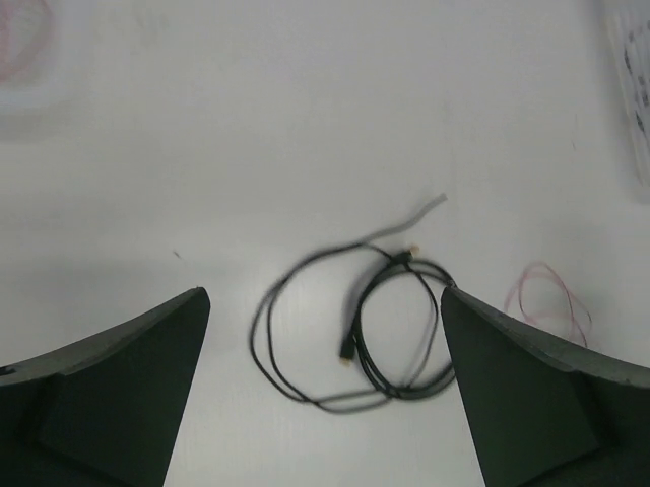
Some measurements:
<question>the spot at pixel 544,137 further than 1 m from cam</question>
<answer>No</answer>
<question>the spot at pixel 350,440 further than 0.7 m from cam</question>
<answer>No</answer>
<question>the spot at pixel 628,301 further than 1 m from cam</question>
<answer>No</answer>
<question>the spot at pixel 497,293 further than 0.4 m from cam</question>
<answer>Yes</answer>
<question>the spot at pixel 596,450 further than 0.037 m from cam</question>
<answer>Yes</answer>
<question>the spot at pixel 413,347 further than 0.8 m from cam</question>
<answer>No</answer>
